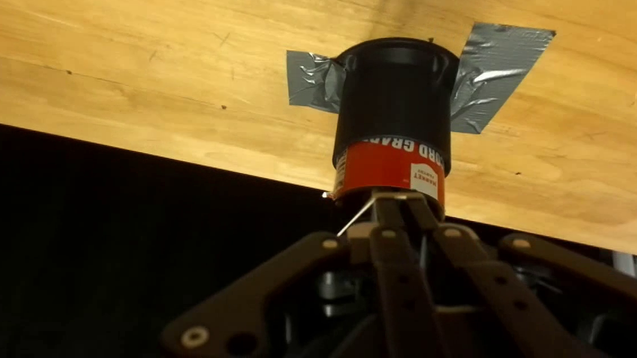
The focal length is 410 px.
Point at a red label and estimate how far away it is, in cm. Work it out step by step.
Position in the image: (393, 162)
Opposite edges: (337, 165), (444, 174)
Apparent size = √((444 - 337)² + (174 - 165)²) = 107 px
True size ≈ 6.7 cm
Depth = focal length · true size / apparent size = 410 · 6.7 / 107 = 25.7 cm
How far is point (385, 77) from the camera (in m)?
0.270
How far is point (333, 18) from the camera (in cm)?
26.3
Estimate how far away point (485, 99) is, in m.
0.316
